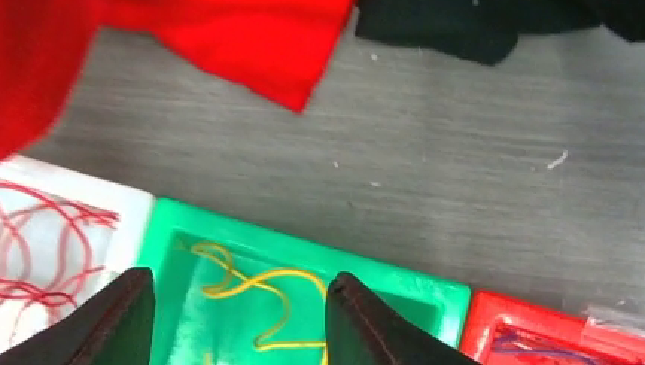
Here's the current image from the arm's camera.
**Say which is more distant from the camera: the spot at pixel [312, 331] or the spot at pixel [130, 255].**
Between the spot at pixel [312, 331] and the spot at pixel [130, 255], the more distant from the lens is the spot at pixel [312, 331].

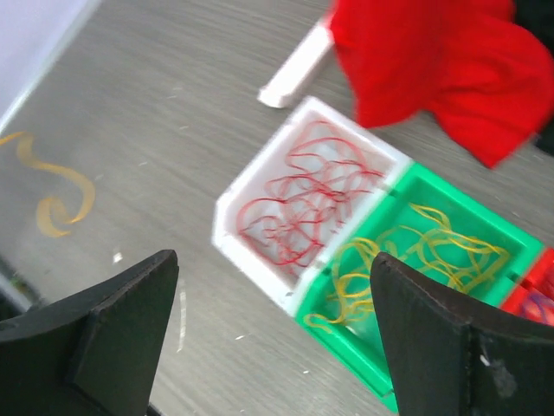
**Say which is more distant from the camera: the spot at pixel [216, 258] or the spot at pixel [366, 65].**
Between the spot at pixel [216, 258] and the spot at pixel [366, 65], the more distant from the lens is the spot at pixel [216, 258].

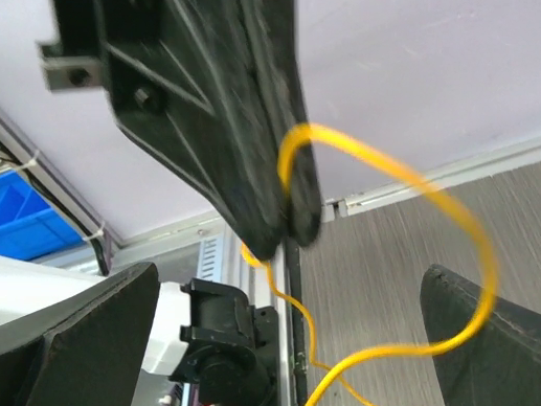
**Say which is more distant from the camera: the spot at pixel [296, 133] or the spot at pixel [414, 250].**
Between the spot at pixel [296, 133] and the spot at pixel [414, 250], the more distant from the lens is the spot at pixel [414, 250].

